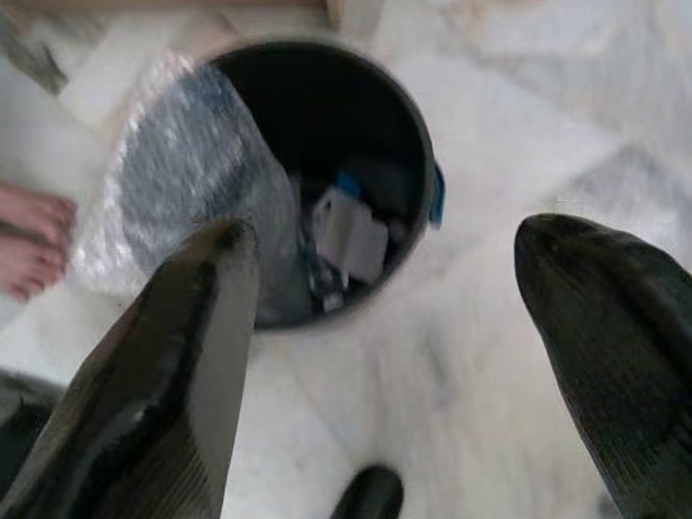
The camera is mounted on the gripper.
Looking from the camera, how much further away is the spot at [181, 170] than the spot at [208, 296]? 417 millimetres
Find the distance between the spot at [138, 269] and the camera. 453 millimetres
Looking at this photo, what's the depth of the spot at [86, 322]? 746 millimetres
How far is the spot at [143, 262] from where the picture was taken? 456 millimetres
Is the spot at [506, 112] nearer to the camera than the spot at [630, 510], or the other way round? the spot at [630, 510]
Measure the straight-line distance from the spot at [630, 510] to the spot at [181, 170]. 468 millimetres
